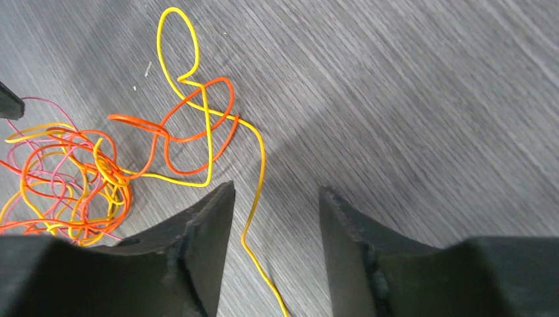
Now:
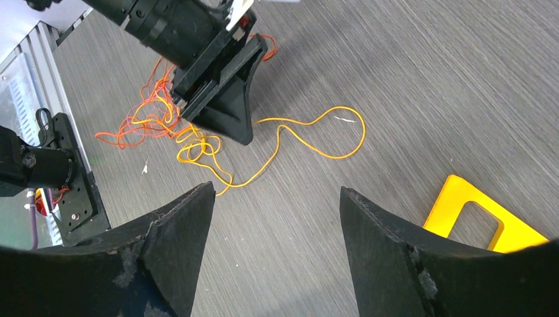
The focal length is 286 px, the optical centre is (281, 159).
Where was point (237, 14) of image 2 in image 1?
out of view
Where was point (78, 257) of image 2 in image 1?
on the gripper
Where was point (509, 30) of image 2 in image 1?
out of view
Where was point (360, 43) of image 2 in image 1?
[389, 108]
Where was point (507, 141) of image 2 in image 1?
out of view
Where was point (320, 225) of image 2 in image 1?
out of view
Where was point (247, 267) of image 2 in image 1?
out of view
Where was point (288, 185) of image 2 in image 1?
out of view
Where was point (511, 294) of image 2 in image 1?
on the gripper
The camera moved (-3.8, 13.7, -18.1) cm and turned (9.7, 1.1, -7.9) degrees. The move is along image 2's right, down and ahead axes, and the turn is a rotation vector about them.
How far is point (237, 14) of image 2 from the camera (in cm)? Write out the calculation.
Same point in image 1: out of view, so can't triangulate
Estimated depth ~ 23.1 cm
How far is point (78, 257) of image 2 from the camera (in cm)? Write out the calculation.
Same point in image 1: it moves with the camera, so can't triangulate
Estimated depth ~ 5.1 cm
